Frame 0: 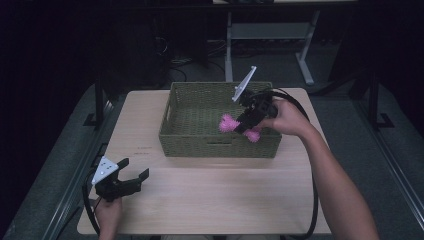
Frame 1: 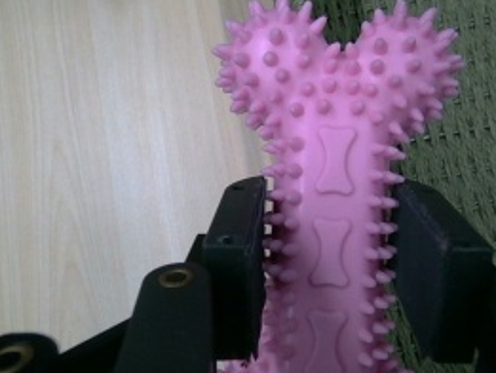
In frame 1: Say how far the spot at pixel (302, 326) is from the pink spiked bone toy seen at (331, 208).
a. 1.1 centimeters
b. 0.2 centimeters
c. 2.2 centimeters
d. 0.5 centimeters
c. 2.2 centimeters
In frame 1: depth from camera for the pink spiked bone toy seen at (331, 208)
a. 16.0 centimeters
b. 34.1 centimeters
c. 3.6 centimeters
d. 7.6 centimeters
d. 7.6 centimeters
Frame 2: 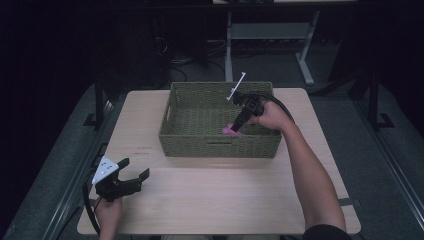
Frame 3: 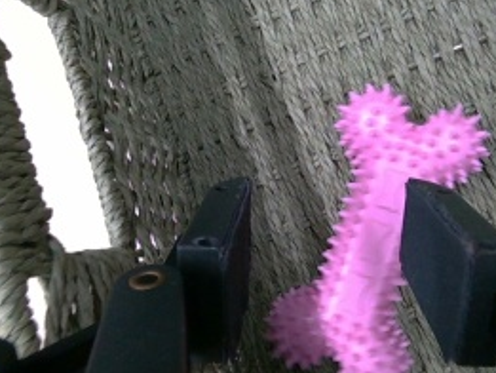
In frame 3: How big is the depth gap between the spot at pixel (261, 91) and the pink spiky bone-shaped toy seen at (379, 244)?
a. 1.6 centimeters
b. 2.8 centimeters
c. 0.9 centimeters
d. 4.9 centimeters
d. 4.9 centimeters
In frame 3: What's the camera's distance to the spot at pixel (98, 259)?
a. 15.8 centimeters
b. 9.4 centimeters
b. 9.4 centimeters
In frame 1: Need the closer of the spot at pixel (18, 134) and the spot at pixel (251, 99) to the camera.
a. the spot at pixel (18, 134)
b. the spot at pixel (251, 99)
b. the spot at pixel (251, 99)
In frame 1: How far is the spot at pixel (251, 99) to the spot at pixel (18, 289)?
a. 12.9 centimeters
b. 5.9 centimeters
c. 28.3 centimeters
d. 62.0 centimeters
c. 28.3 centimeters
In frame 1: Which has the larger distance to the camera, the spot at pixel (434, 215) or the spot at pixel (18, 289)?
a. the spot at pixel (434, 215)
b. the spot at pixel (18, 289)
b. the spot at pixel (18, 289)
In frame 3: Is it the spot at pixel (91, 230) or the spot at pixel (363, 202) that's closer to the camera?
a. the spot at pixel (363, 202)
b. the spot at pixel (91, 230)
a. the spot at pixel (363, 202)
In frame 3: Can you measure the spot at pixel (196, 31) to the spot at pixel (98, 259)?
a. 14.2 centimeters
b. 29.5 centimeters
a. 14.2 centimeters
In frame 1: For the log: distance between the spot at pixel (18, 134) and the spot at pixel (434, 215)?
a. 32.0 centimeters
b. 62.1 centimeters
a. 32.0 centimeters
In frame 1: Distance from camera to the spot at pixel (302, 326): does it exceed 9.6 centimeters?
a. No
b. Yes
a. No
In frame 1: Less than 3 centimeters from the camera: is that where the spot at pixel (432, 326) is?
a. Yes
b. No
b. No
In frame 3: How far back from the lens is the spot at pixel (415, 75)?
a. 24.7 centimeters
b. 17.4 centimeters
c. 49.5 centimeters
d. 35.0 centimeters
b. 17.4 centimeters
